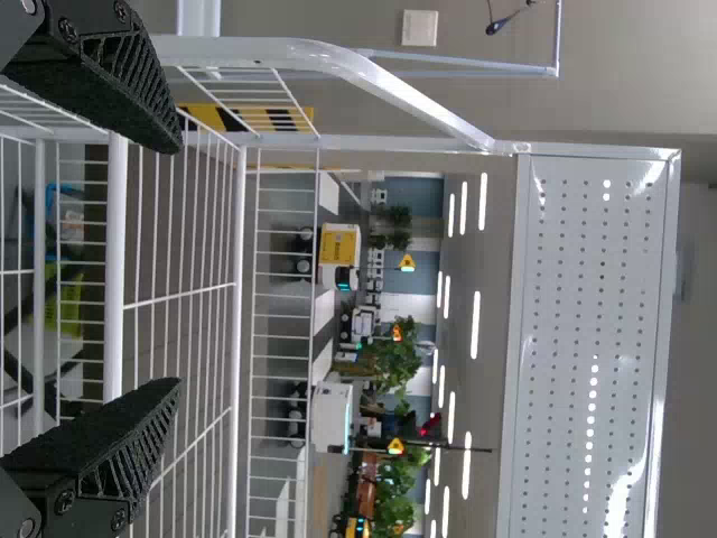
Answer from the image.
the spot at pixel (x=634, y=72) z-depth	1.44m
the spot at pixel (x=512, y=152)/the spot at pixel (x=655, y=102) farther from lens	The spot at pixel (x=655, y=102)
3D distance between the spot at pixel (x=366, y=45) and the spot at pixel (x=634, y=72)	0.90m
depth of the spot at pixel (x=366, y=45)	1.54m
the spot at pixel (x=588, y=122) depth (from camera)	1.46m
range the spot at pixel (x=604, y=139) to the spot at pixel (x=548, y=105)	0.25m
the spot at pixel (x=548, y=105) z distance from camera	1.48m
